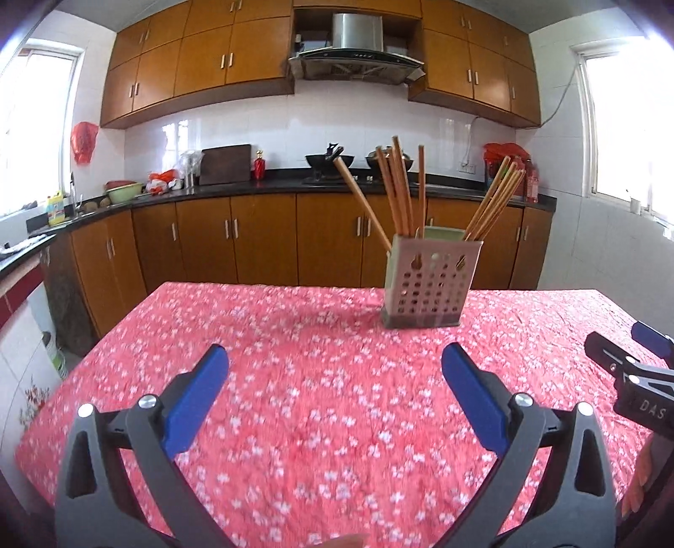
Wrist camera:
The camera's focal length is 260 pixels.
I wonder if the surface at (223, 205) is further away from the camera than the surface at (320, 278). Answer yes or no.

no

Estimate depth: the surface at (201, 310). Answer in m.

Roughly 0.40 metres from the viewpoint.

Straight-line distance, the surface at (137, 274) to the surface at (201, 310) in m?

~1.53 metres

